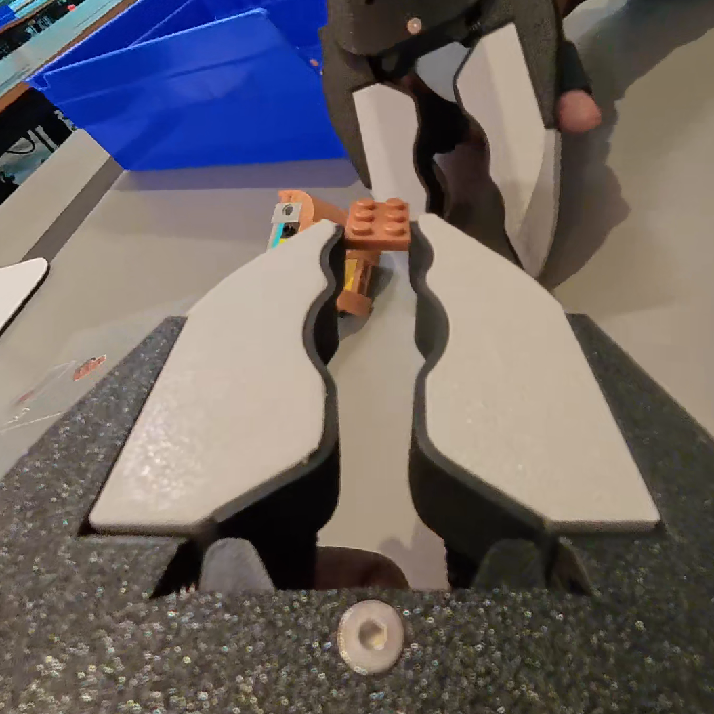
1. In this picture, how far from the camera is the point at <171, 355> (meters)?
The z-distance from the camera to the point at <171, 355> is 0.089 m.
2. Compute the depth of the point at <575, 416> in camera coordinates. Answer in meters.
From the viewpoint of this photo, the point at <575, 416> is 0.077 m away.
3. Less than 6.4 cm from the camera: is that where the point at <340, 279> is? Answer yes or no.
no
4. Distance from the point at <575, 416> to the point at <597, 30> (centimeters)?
Taking depth into account, the point at <597, 30> and the point at <575, 416> are 33.3 cm apart.
